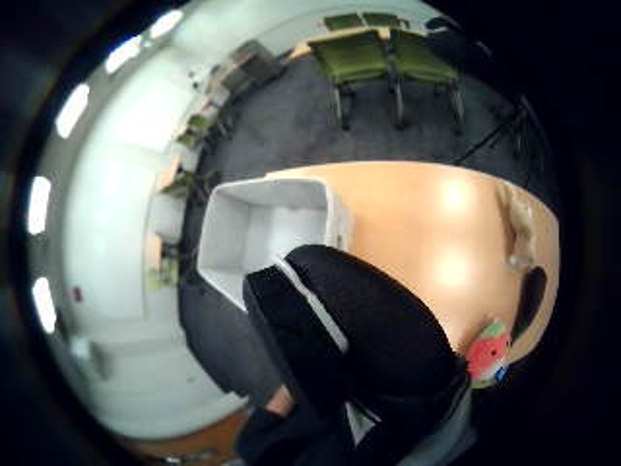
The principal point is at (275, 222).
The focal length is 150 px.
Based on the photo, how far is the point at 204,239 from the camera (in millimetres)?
400

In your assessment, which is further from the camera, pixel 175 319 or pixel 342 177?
pixel 175 319

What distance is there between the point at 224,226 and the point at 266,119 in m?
2.092

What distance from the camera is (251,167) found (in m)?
1.835

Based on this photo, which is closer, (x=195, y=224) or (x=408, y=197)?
(x=408, y=197)

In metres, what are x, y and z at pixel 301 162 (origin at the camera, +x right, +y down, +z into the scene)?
(0.252, -0.599, 1.405)

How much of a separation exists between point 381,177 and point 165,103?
12.807 ft

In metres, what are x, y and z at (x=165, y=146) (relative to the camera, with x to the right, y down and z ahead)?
(-2.152, -1.497, 2.307)

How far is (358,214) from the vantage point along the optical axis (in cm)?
31.2

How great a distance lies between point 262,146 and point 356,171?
1.738 metres

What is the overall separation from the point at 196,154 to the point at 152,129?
3.608 feet

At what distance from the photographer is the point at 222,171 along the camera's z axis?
2.235m

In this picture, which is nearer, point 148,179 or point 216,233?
point 216,233

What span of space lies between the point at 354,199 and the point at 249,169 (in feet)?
5.674

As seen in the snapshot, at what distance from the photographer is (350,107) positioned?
117.0cm

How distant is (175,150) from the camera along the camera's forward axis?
2.473 m

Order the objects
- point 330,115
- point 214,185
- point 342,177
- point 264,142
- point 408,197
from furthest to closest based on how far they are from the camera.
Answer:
point 214,185
point 264,142
point 330,115
point 342,177
point 408,197

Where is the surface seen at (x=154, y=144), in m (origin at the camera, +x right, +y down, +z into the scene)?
(-2.314, -1.493, 2.129)

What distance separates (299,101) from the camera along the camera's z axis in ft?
5.260

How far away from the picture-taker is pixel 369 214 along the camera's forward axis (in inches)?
11.67

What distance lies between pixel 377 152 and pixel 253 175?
52.95 inches

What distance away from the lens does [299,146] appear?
1457mm

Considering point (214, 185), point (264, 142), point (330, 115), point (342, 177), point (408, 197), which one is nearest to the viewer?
point (408, 197)
